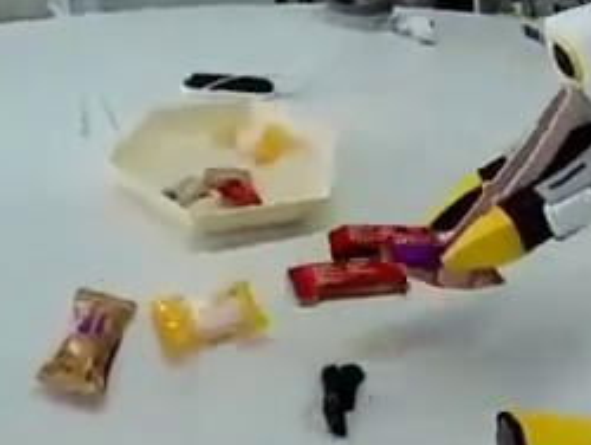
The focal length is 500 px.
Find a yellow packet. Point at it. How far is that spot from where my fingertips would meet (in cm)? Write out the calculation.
Where the fingertips would meet: at (220, 380), depth ≈ 12.4 cm
Yellow packet: at (187, 323), depth ≈ 31.1 cm
Ahead = object depth − fingertip depth = 31.1 − 12.4 = 18.7 cm
Right of the fingertips ≈ -2.5 cm
Down from the fingertips ≈ 3.6 cm
Total distance = √(ahead² + right² + down²) = √(18.7² + (-2.5)² + 3.6²) = 19.2 cm
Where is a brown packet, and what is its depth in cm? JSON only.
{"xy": [79, 370], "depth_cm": 27.0}
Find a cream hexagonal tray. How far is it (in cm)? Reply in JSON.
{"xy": [173, 145], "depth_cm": 51.5}
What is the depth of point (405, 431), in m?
0.258
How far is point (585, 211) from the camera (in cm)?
21.9
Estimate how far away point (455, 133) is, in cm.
59.8
